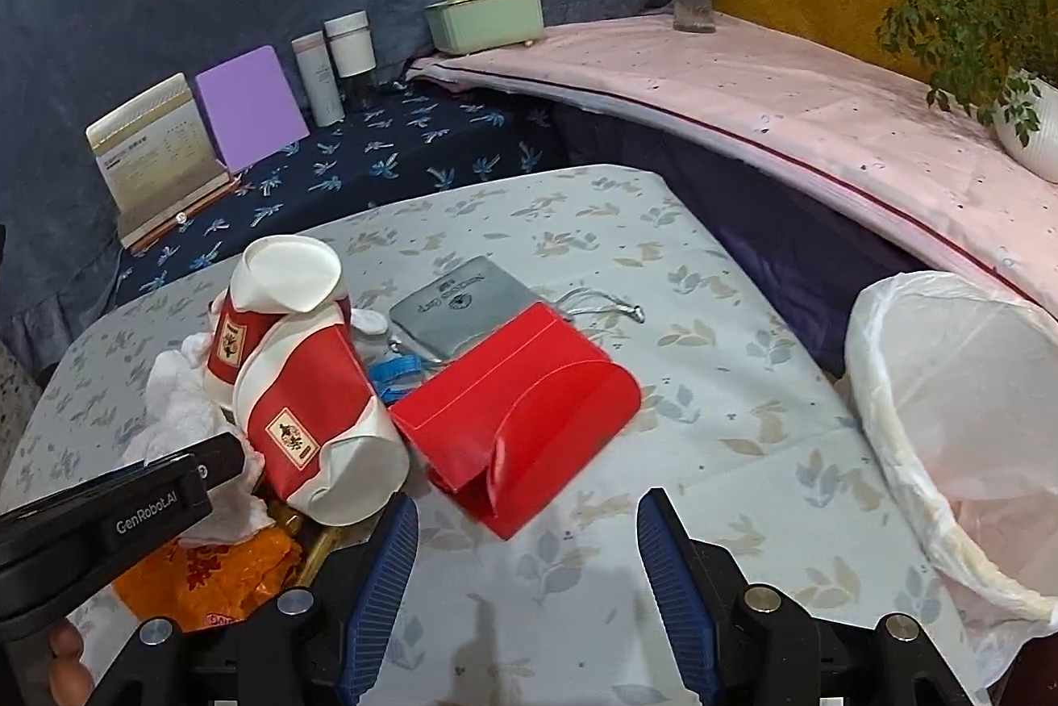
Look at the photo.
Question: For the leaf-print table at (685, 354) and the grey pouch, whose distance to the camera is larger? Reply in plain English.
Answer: Looking at the leaf-print table and the grey pouch, the one further back is the grey pouch.

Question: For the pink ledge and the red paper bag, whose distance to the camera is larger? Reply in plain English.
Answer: Looking at the pink ledge and the red paper bag, the one further back is the pink ledge.

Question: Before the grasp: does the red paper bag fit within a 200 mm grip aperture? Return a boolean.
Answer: true

